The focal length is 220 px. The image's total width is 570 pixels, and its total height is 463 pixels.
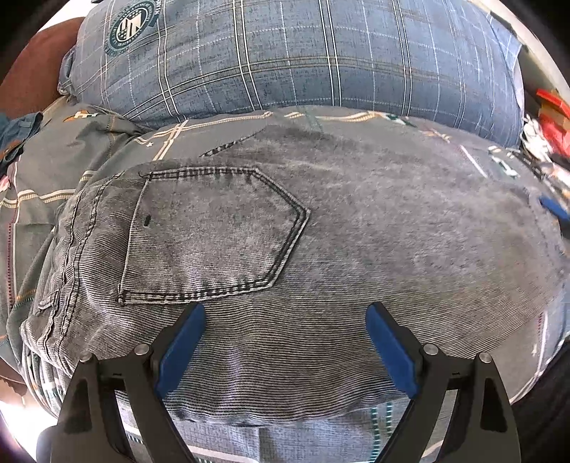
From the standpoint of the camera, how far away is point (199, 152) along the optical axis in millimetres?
235

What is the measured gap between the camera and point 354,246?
0.445 feet

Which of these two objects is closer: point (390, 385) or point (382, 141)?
point (390, 385)

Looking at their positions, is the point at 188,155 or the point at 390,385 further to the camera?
the point at 188,155

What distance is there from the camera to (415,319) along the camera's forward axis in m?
0.109

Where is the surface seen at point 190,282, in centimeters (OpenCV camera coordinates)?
(-5.4, 2.4, 11.9)

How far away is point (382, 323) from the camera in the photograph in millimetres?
86

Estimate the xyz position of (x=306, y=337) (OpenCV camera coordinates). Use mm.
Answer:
(12, 50, 106)

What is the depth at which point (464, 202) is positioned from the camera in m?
0.154

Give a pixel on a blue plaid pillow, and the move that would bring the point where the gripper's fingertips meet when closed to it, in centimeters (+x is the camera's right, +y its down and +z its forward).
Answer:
[303, 61], offset (3.6, -34.4, 15.2)

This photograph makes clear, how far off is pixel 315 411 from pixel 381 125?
32.6 cm

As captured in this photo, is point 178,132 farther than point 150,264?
Yes

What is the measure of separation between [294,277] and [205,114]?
0.368 m

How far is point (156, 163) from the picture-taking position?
16.1 centimetres

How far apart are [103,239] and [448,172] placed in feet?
1.044

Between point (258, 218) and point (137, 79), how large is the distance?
0.417 m

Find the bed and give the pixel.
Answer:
[53,171]

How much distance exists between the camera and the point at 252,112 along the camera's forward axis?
0.325 meters

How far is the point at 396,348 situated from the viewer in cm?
7.0
